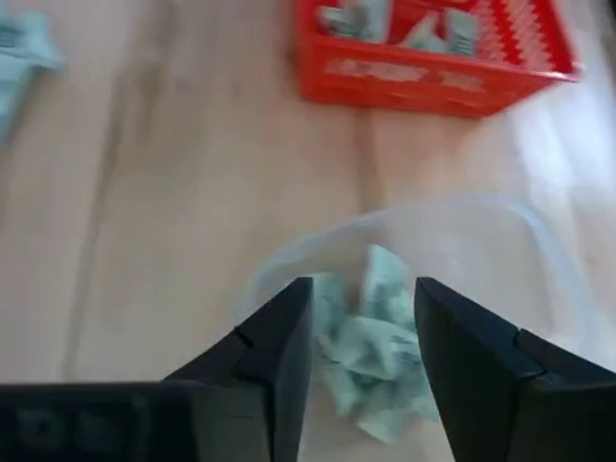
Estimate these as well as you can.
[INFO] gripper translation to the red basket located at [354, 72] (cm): 0 left, 6 up, 12 forward
